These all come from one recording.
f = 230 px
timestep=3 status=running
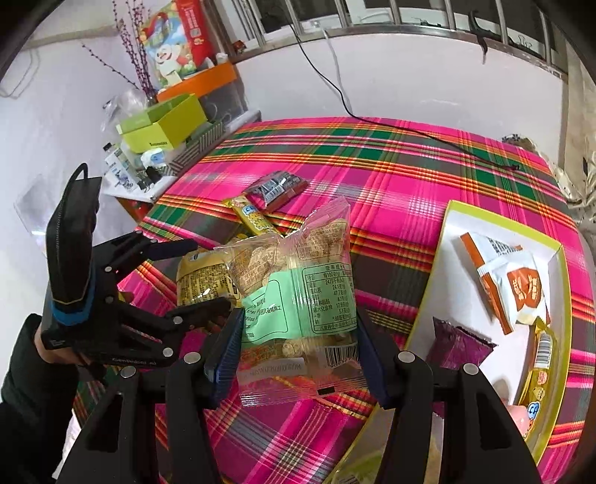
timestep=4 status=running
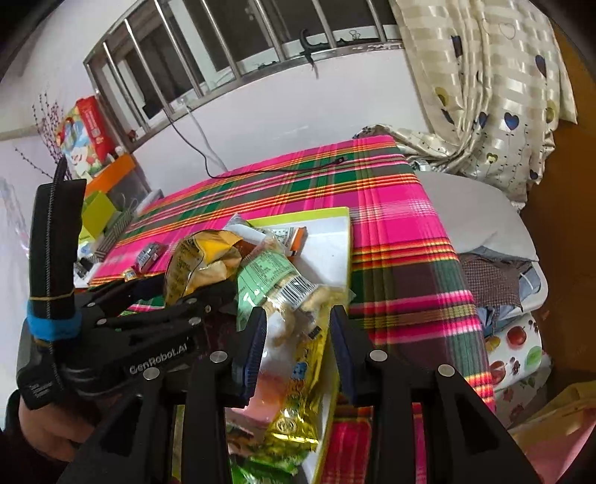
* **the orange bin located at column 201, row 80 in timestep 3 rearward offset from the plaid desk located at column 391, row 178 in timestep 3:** 215 millimeters
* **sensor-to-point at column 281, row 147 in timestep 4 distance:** 642 millimeters
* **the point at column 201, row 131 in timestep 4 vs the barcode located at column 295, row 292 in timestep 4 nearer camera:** the barcode located at column 295, row 292 in timestep 4
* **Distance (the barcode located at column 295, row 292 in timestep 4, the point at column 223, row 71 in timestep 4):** 747 millimeters
